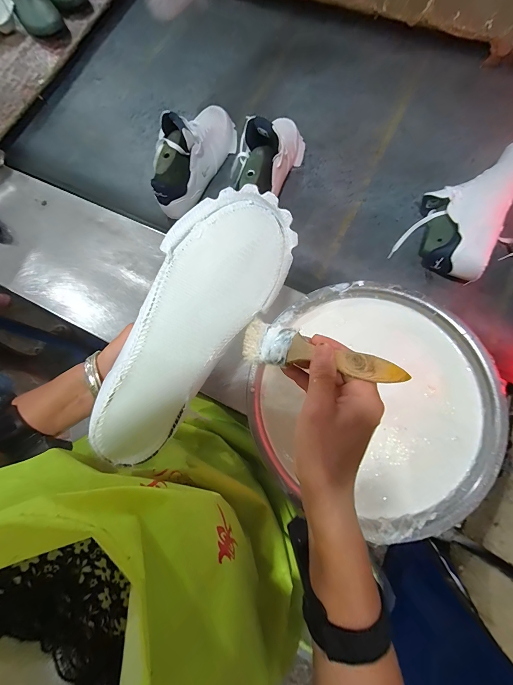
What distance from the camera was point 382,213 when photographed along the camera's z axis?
602mm

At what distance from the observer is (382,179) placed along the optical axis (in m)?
0.62

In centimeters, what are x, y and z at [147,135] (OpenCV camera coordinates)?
(-26.5, -50.2, 70.2)

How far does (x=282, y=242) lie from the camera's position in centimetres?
28.7

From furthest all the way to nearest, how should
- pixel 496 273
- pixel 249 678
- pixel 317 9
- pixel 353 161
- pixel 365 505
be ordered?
1. pixel 317 9
2. pixel 353 161
3. pixel 496 273
4. pixel 365 505
5. pixel 249 678

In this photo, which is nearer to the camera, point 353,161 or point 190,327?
point 190,327

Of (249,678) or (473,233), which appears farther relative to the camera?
(473,233)

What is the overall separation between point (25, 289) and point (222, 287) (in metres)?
0.53

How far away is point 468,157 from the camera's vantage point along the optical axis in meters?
0.62

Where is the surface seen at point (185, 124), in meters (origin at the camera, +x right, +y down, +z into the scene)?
(-0.132, -0.408, 0.544)

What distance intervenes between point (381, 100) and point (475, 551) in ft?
2.87

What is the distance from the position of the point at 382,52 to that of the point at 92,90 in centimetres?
71.9

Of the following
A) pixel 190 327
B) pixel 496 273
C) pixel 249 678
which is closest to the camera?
pixel 249 678

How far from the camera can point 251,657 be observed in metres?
0.19

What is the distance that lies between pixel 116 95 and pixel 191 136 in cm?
36.4

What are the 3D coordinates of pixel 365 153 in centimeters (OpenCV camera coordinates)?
(23.7, -41.4, 63.4)

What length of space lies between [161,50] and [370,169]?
618 millimetres

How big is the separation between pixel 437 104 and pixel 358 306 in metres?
0.58

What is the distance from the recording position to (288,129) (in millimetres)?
631

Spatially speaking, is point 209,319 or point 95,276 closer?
point 209,319

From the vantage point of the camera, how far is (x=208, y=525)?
0.23 metres

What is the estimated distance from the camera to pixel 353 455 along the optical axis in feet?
0.70

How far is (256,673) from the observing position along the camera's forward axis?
0.621 ft
